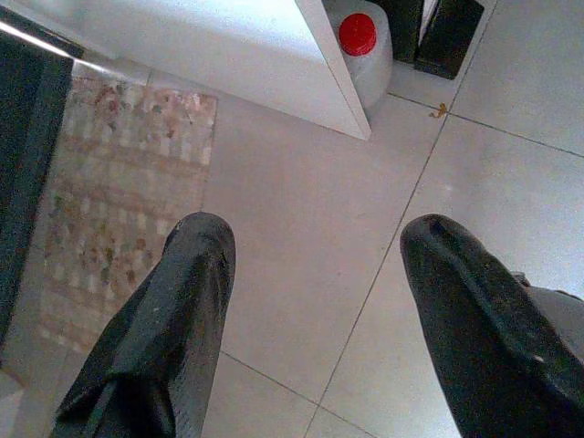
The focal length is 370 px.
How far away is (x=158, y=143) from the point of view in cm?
77.0

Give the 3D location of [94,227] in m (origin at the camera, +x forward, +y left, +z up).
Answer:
(0.825, 0.450, -0.022)

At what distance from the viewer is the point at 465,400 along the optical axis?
0.072 metres

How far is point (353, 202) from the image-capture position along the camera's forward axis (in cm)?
64.1

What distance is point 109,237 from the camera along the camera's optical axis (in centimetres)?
81.3

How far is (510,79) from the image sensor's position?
564mm

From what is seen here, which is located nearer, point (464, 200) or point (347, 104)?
point (347, 104)

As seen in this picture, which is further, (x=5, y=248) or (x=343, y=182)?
(x=5, y=248)

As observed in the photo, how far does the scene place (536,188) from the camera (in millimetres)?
560

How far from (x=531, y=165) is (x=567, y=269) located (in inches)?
6.54

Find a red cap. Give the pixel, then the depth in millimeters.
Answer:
(360, 41), 403 millimeters

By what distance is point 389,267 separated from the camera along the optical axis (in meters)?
0.631

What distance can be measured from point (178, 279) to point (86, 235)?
889mm

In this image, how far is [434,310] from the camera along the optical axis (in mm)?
86

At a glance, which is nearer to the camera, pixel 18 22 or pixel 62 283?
pixel 18 22

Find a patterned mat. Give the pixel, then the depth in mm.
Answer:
(119, 192), 802 mm

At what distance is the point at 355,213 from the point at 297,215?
105mm

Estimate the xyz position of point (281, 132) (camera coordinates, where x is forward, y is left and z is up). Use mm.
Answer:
(678, 24, 156)

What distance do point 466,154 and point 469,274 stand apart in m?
0.579
